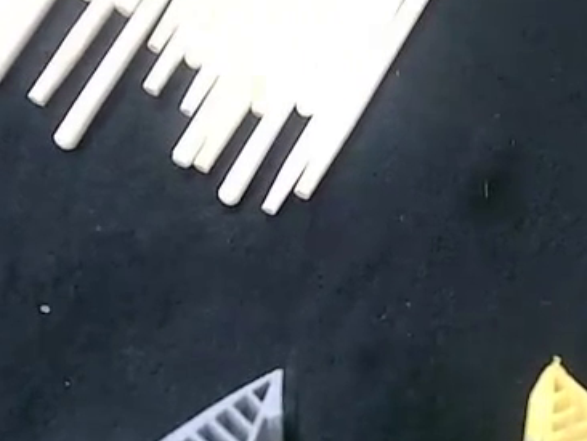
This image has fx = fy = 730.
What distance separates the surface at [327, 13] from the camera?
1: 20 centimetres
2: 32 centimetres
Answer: 1
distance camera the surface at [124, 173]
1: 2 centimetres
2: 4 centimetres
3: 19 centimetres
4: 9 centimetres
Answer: 3
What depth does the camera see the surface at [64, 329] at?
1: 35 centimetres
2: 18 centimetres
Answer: 2
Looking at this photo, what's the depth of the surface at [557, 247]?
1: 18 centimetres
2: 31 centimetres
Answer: 1
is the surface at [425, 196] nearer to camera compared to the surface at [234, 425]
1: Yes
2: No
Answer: 2
